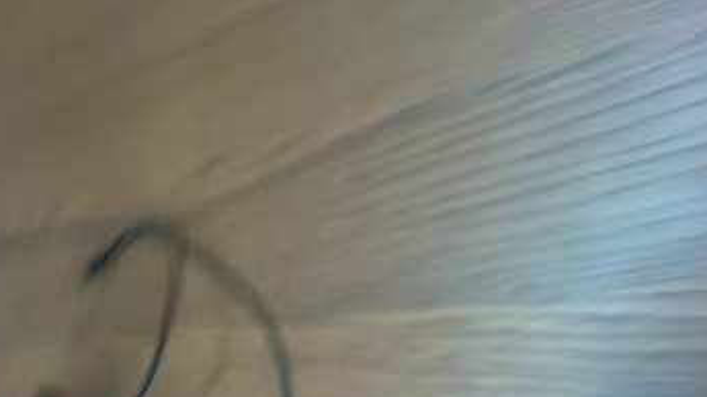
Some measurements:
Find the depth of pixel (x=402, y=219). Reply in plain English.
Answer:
The z-distance from the camera to pixel (x=402, y=219) is 39.5 centimeters.
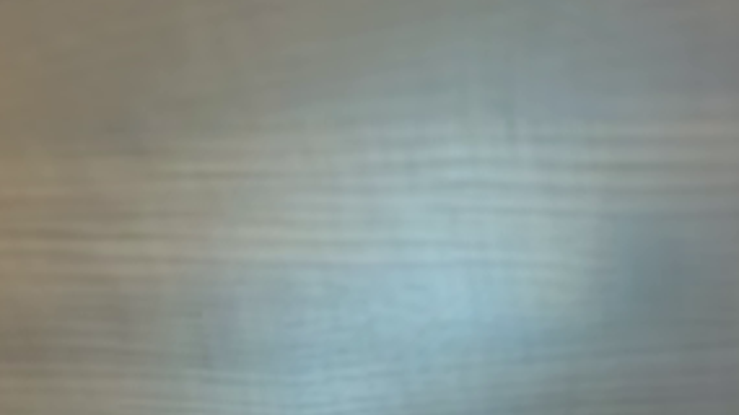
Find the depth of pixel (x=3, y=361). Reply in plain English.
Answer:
The z-distance from the camera to pixel (x=3, y=361) is 32.8 centimeters.
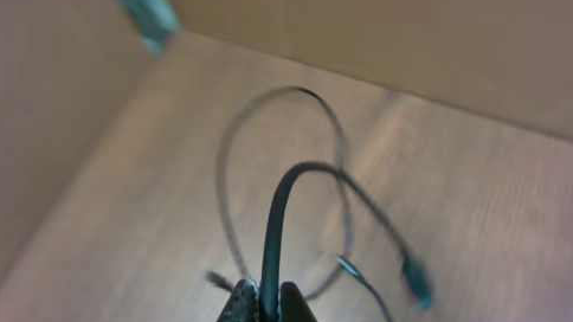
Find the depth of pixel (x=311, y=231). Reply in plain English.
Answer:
The z-distance from the camera to pixel (x=311, y=231) is 49.3 centimeters.
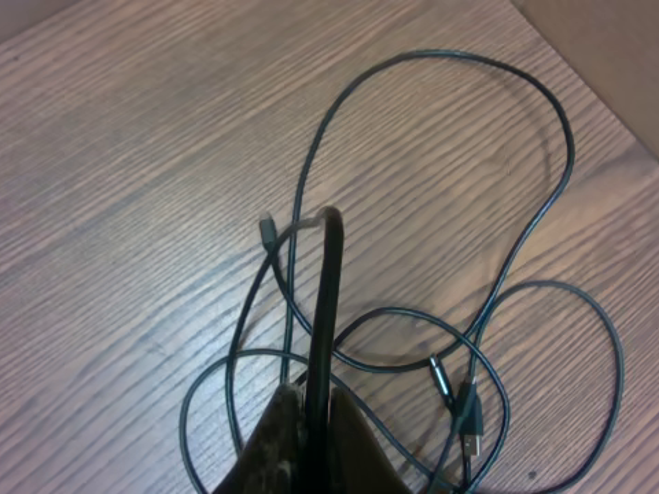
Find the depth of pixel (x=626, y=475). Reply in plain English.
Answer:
The z-distance from the camera to pixel (x=626, y=475) is 32.2 centimeters.
